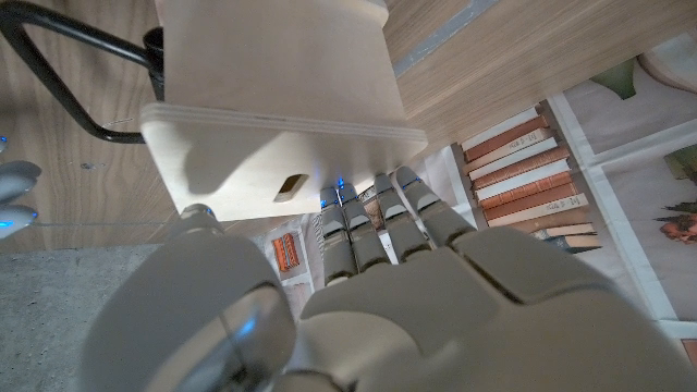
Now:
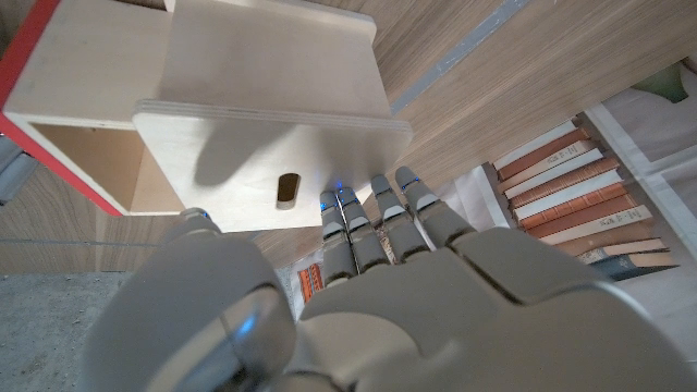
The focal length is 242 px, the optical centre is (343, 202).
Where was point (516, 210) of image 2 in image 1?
[478, 191]
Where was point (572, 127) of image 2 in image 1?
[534, 114]
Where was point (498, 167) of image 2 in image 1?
[465, 148]
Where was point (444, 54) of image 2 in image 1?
[417, 45]
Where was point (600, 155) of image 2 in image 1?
[555, 144]
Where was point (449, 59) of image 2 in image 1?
[422, 49]
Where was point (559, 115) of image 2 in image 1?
[524, 102]
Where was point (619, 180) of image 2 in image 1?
[567, 169]
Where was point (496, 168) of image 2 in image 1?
[463, 149]
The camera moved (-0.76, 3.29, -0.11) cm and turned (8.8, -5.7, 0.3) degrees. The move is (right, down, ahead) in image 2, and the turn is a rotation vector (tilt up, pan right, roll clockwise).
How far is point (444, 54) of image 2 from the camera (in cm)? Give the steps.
In image 1: (417, 45)
Lens distortion: small, but non-square pixels can throw off triangulation
Estimated depth ≈ 23.8 cm
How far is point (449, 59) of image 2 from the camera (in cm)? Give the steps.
In image 1: (422, 49)
Lens distortion: small, but non-square pixels can throw off triangulation
Estimated depth ≈ 24.4 cm
